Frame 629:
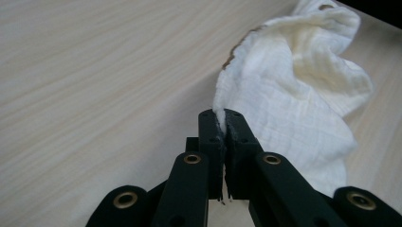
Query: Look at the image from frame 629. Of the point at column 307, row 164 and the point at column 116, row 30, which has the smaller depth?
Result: The point at column 307, row 164, by the look of it.
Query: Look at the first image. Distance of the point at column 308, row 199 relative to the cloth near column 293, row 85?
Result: About 14.1 cm, straight-line.
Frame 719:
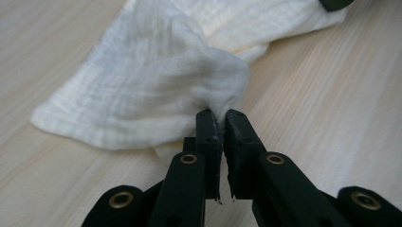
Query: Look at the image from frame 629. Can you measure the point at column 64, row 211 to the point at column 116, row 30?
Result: Close to 19.4 cm.
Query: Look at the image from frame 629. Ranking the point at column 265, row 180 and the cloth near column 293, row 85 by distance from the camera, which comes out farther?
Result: The cloth near column 293, row 85, by depth.
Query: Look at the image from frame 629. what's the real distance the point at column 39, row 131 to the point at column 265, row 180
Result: approx 18.2 cm
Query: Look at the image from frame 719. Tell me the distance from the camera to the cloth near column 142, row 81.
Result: The depth is 11.7 cm.
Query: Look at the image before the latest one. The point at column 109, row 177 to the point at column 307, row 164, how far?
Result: Straight line: 14.3 cm.
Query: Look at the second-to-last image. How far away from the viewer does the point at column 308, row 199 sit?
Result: It's about 5.4 cm away.
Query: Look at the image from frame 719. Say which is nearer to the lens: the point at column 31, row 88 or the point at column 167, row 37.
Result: The closer one is the point at column 167, row 37.
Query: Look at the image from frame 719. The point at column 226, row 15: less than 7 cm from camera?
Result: no
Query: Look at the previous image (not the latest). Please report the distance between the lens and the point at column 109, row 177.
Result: Maybe 15.0 cm.
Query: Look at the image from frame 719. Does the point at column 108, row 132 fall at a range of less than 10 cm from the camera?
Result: no
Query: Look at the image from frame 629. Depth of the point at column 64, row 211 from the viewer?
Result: I'd say 13.6 cm.
